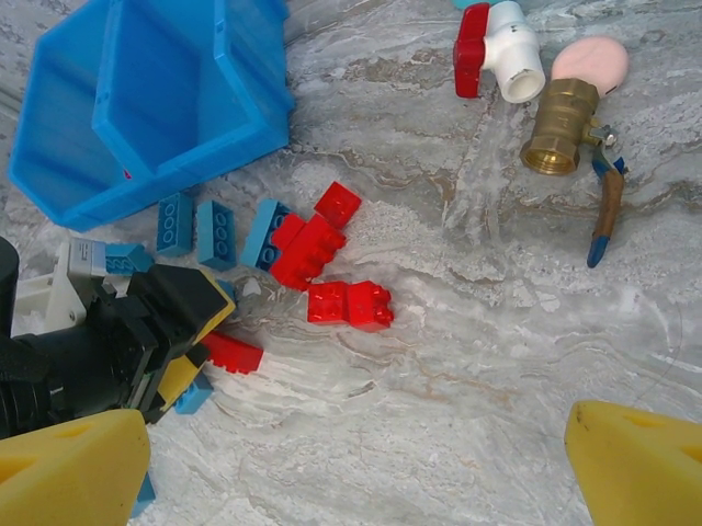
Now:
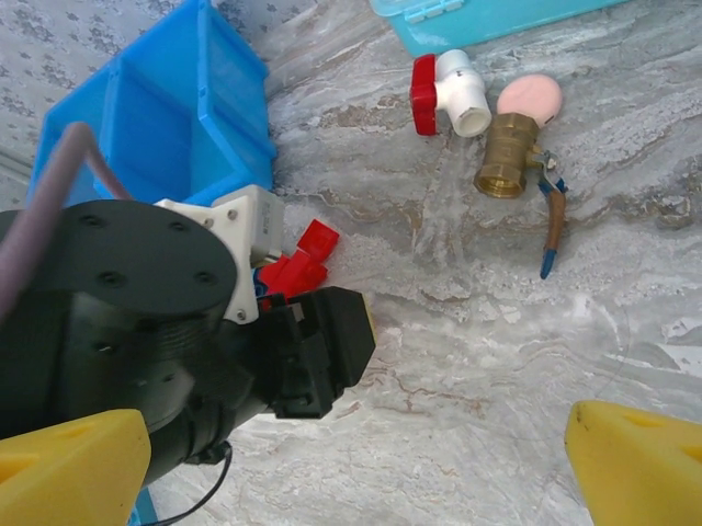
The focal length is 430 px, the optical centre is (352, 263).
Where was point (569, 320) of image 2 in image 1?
[615, 314]
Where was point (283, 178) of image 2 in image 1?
[301, 133]
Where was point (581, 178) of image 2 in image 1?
[641, 158]
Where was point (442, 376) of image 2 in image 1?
[467, 362]
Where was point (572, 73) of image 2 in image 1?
[640, 39]
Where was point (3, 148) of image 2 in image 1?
out of view
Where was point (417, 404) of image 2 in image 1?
[437, 390]
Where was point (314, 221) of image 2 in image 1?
[334, 184]
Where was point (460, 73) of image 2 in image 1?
[514, 29]
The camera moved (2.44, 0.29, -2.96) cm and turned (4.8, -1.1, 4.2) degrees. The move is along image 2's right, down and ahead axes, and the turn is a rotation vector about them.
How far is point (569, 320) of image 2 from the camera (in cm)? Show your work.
Same point in image 1: (615, 314)
Lens distortion: small
With the camera's turn undone = (615, 314) rotated by (-4.8, 1.1, -4.2) degrees = (634, 331)
Disparity in x = 634 - 569 = 65 px
Pixels from centre = 634 - 352 = 282 px
Depth = (focal length · move right - pixels from centre · move ahead) / disparity = (430 · 2.44 - 282 · (-2.96)) / 65 = (1049.2 - (-834.72)) / 65 = 1883.92 / 65 = 29.0 cm
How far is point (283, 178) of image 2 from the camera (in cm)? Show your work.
Same point in image 1: (301, 133)
Lens distortion: small
With the camera's turn undone = (301, 133) rotated by (-4.8, 1.1, -4.2) degrees = (302, 175)
Disparity in x = 302 - 283 = 19 px
Pixels from centre = 302 - 352 = -50 px
Depth = (focal length · move right - pixels from centre · move ahead) / disparity = (430 · 2.44 - (-50) · (-2.96)) / 19 = (1049.2 - 148) / 19 = 901.2 / 19 = 47.4 cm
